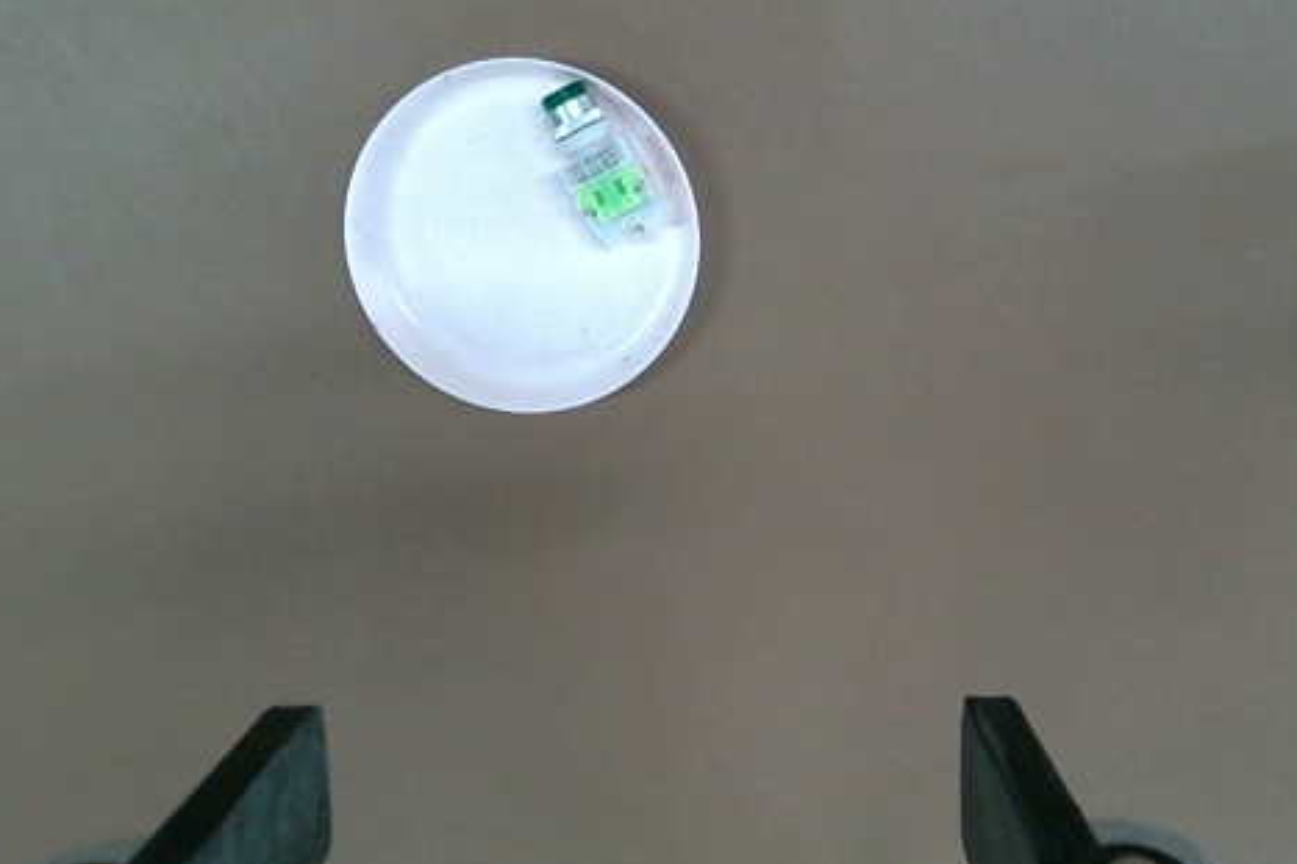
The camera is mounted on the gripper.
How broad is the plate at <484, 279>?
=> 7.3 in
